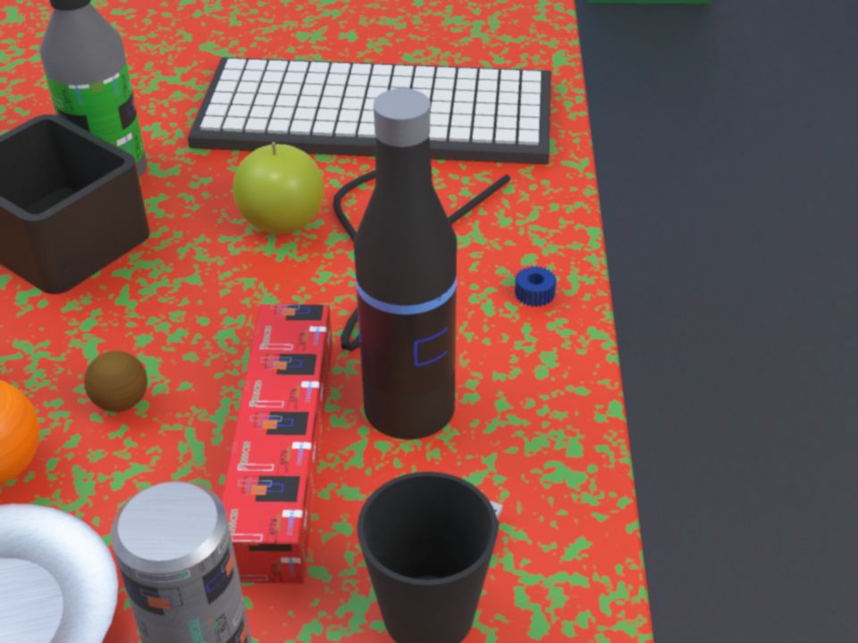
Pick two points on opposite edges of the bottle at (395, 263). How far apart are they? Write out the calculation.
True span ≈ 5.8 cm
Edges: (355, 263), (456, 263)
Span in pixels = 456 - 355 = 101 px
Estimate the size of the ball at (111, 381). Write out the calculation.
True span ≈ 3.9 cm
Edges: (84, 381), (147, 381)
Span in pixels = 147 - 84 = 63 px
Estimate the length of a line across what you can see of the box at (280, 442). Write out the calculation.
True span ≈ 5.2 cm
Edges: (233, 437), (319, 447)
Span in pixels = √((319 - 233)² + (447 - 437)²) = 87 px
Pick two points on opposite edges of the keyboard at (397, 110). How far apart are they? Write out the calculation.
True span ≈ 29.9 cm
Edges: (202, 103), (550, 117)
Span in pixels = √((550 - 202)² + (117 - 103)²) = 348 px
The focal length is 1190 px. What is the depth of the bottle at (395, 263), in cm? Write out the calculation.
Depth = focal length × true span / span in pixels = 1190 × 5.8 / 101 = 68.3 cm
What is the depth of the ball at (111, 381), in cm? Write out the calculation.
Depth = focal length × true span / span in pixels = 1190 × 3.9 / 63 = 73.7 cm
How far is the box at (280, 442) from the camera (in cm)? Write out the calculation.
Depth = focal length × true span / span in pixels = 1190 × 5.2 / 87 = 71.1 cm
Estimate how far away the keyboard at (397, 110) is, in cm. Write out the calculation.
Depth = focal length × true span / span in pixels = 1190 × 29.9 / 348 = 102.2 cm
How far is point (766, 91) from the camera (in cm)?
243.8
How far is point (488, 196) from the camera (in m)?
0.944
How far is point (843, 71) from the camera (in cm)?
249.3
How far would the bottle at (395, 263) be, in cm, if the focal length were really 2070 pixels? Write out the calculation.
Depth = focal length × true span / span in pixels = 2070 × 5.8 / 101 = 118.9 cm
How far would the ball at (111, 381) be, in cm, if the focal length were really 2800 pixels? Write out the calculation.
Depth = focal length × true span / span in pixels = 2800 × 3.9 / 63 = 173.3 cm
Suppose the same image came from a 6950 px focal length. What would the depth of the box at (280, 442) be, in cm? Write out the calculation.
Depth = focal length × true span / span in pixels = 6950 × 5.2 / 87 = 415.4 cm
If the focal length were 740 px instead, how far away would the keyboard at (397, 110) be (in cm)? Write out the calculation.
Depth = focal length × true span / span in pixels = 740 × 29.9 / 348 = 63.6 cm
